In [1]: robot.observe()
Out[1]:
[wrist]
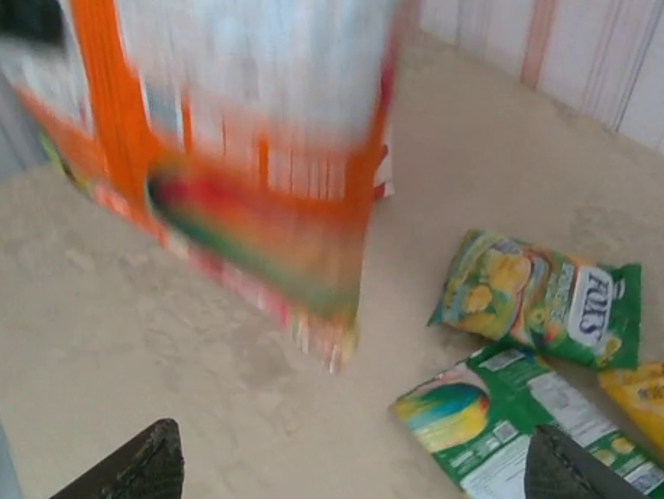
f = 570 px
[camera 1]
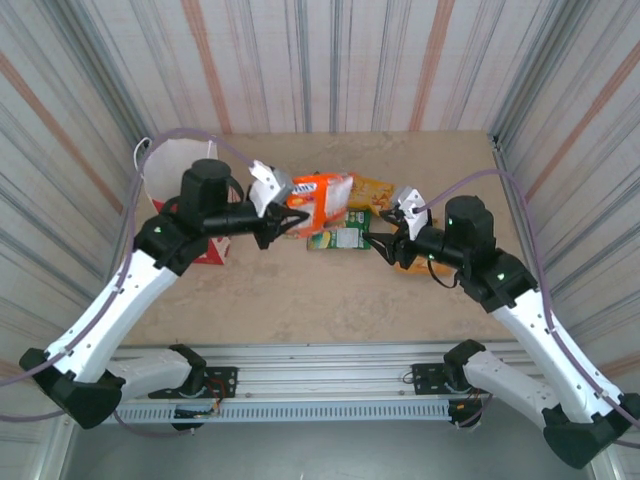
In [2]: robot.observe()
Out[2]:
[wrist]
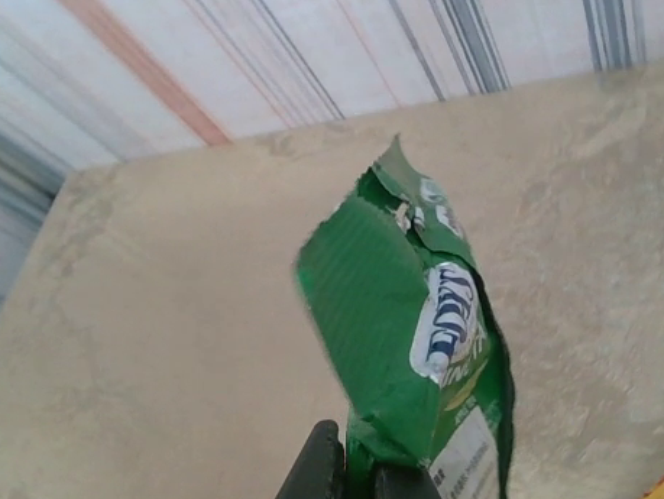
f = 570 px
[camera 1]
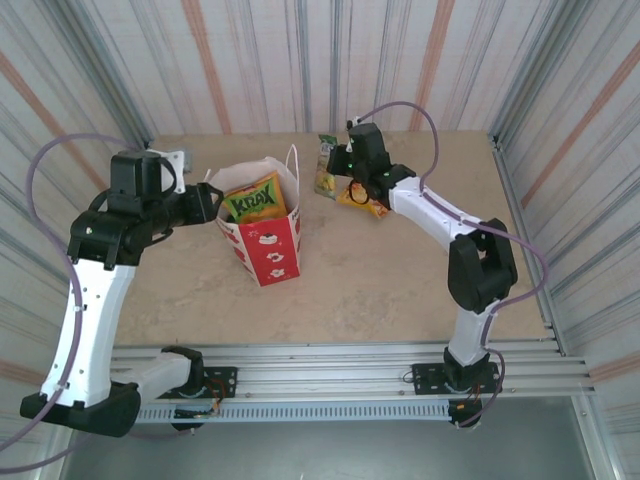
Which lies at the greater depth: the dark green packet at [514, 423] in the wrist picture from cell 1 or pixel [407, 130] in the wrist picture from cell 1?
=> Pixel [407, 130] in the wrist picture from cell 1, it's more distant.
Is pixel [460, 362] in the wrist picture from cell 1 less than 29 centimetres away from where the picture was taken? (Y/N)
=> N
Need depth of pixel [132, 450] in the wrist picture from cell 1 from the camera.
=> Roughly 8.2 centimetres.
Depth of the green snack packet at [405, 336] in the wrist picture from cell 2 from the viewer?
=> 8.2 centimetres or so.
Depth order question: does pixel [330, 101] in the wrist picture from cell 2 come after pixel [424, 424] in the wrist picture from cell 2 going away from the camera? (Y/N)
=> Y
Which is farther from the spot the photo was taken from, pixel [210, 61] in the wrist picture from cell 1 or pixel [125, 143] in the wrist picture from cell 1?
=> Pixel [125, 143] in the wrist picture from cell 1 is deeper.
